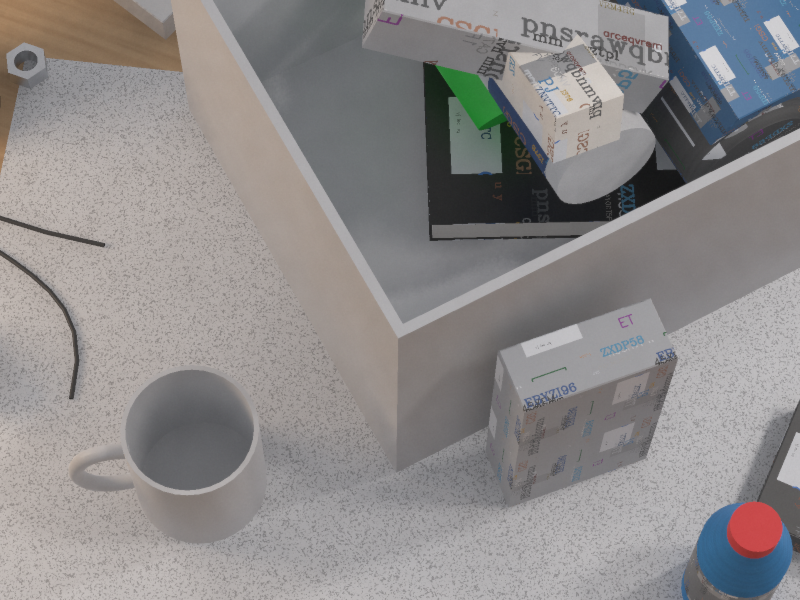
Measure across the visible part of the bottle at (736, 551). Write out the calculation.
Actual size ≈ 5.7 cm
Endpoints: (693, 551), (791, 551)
Size in the image = 791 - 693 = 98 px
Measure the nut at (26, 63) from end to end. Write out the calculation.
Actual size ≈ 3.2 cm
Endpoints: (24, 43), (29, 88)
Size in the image = sqrt((29 - 24)^2 + (88 - 43)^2) = 45 px
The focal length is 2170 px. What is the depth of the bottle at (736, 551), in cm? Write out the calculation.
Distance from the camera = focal length * actual size / size in the image = 2170 * 5.7 / 98 = 126.2 cm
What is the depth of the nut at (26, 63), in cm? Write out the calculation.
Distance from the camera = focal length * actual size / size in the image = 2170 * 3.2 / 45 = 154.3 cm
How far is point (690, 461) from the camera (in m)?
1.391
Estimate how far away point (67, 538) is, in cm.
136.8
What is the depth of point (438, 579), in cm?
135.9
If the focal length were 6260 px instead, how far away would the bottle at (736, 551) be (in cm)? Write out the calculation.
Distance from the camera = focal length * actual size / size in the image = 6260 * 5.7 / 98 = 364.1 cm
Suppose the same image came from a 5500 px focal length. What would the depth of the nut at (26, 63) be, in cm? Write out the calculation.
Distance from the camera = focal length * actual size / size in the image = 5500 * 3.2 / 45 = 391.1 cm
